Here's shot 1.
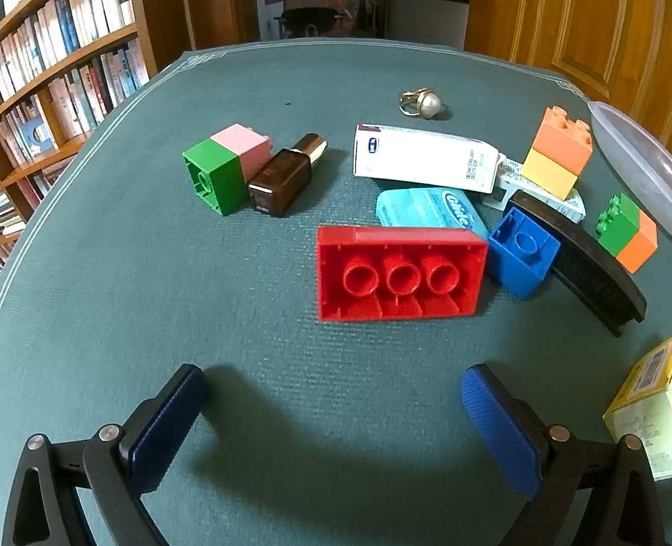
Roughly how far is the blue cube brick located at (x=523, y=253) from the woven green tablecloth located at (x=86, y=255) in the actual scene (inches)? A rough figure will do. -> 10 inches
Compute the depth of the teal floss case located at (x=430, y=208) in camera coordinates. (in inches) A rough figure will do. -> 5 inches
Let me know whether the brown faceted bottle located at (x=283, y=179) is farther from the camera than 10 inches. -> no
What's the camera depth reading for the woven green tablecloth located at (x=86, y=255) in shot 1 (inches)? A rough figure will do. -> 6 inches
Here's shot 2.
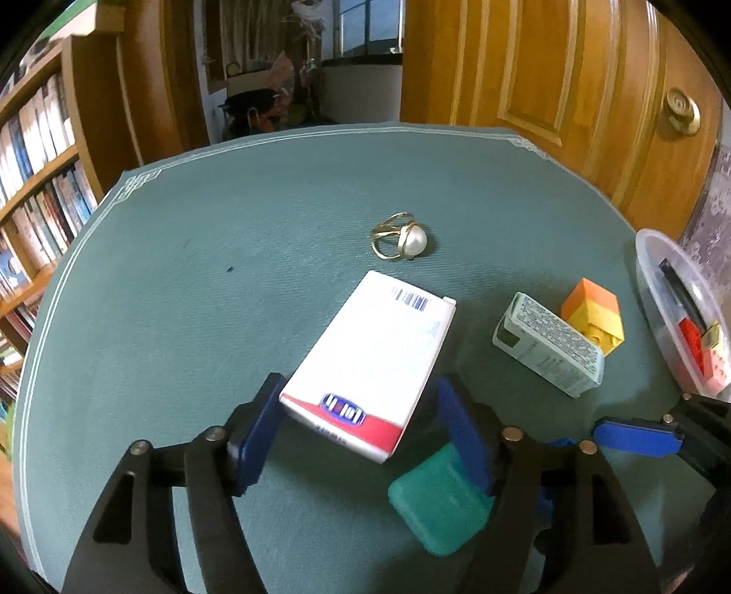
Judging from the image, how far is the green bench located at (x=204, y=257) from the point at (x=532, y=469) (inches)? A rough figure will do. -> 8 inches
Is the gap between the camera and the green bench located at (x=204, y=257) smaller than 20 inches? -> yes
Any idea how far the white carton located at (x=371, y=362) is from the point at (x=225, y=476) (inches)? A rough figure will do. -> 3 inches
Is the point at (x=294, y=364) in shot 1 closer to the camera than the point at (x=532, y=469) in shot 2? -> no
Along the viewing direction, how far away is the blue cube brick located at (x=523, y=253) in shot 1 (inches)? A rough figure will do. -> 5 inches
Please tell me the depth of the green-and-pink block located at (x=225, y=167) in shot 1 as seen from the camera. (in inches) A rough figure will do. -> 5 inches
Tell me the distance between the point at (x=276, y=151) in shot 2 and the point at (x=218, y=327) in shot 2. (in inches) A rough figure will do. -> 10 inches
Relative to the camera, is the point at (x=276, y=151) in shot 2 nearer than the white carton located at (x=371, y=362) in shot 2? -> no
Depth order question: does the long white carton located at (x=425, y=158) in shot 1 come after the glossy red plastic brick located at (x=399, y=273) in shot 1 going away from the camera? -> yes
